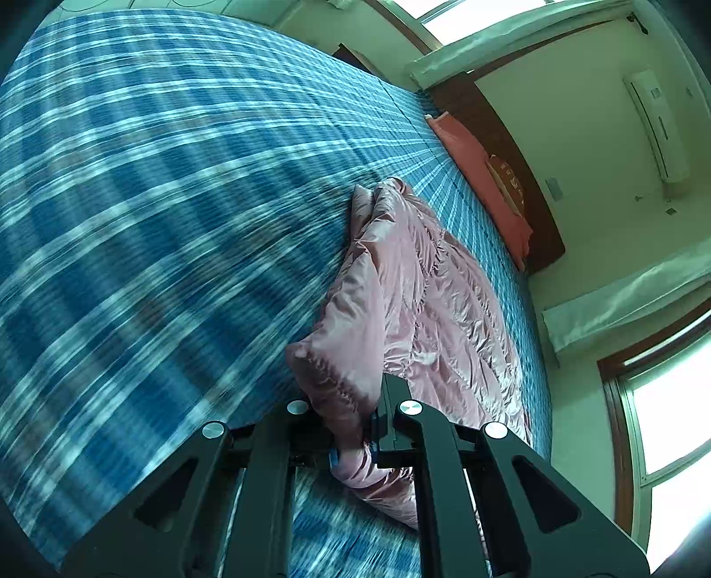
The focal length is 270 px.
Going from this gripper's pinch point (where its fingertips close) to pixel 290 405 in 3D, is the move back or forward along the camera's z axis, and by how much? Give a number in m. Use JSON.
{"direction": "back", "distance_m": 0.050}

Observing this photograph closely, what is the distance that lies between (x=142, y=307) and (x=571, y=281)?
81.98 inches

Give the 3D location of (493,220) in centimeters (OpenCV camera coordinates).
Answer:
(71.8, -36.0, 127.0)

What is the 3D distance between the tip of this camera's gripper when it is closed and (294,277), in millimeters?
66

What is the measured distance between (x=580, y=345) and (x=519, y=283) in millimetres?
435

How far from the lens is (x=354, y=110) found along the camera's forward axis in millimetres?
384

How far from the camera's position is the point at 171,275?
0.108 meters

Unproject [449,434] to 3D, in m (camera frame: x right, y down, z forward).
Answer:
(0.026, 0.040, 0.066)

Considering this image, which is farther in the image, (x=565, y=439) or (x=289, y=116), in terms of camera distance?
(x=565, y=439)

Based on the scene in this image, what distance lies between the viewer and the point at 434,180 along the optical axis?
0.603 metres

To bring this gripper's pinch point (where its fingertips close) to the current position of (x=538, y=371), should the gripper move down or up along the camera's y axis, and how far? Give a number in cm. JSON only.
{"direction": "down", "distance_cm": 27.5}

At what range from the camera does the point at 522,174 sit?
1503 mm

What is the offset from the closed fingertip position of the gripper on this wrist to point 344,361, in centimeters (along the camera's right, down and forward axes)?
(-0.3, -1.2, -4.6)

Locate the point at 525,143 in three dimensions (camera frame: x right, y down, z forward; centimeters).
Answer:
(117.7, -101.2, 144.2)

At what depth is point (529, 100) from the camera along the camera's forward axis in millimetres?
1259

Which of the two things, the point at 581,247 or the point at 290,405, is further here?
the point at 581,247

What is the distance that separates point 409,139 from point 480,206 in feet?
2.267

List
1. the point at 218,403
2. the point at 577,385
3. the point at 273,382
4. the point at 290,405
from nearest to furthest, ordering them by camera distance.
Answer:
the point at 290,405, the point at 218,403, the point at 273,382, the point at 577,385

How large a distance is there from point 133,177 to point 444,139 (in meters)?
1.391

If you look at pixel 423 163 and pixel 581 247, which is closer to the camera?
pixel 423 163

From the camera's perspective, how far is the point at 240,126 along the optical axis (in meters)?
0.174

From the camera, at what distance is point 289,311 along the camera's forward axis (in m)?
0.154

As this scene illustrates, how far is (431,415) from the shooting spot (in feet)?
0.246

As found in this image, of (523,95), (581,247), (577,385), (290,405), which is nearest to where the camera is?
(290,405)

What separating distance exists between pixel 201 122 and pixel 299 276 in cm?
13.4

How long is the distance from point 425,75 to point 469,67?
32.9 cm

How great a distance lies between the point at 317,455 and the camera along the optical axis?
0.069 m
